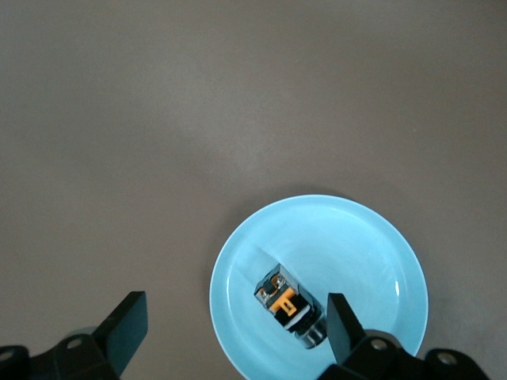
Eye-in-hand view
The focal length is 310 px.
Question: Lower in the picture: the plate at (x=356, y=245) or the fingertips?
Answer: the fingertips

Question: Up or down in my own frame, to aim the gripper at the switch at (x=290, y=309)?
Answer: down

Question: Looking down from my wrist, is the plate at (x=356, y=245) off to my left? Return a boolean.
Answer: false

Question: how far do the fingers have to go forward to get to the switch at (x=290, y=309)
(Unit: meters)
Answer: 0.082 m

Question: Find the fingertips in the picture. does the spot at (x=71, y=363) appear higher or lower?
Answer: lower

